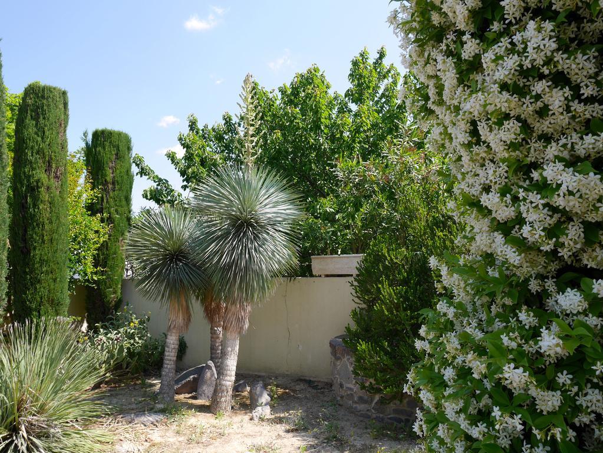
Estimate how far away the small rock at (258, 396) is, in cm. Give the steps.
Endpoints: (259, 381), (259, 406)
Physical span ≈ 33.8 cm
Span in pixels = 406 − 381 = 25 px
Focal length ≈ 470 px
Distance = focal length × physical span ÷ span in pixels = 470 × 33.8 ÷ 25 = 635.4 cm
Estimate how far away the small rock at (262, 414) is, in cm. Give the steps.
Endpoints: (251, 415), (270, 410)
Physical span ≈ 25.1 cm
Span in pixels = √((270 − 251)² + (415 − 410)²) = 20 px
Distance = focal length × physical span ÷ span in pixels = 470 × 25.1 ÷ 20 = 589.9 cm
